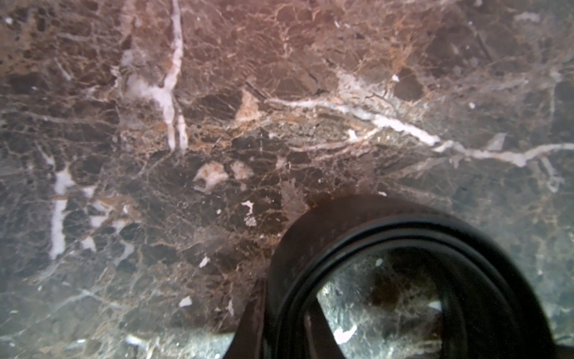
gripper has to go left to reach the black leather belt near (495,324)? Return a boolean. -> False
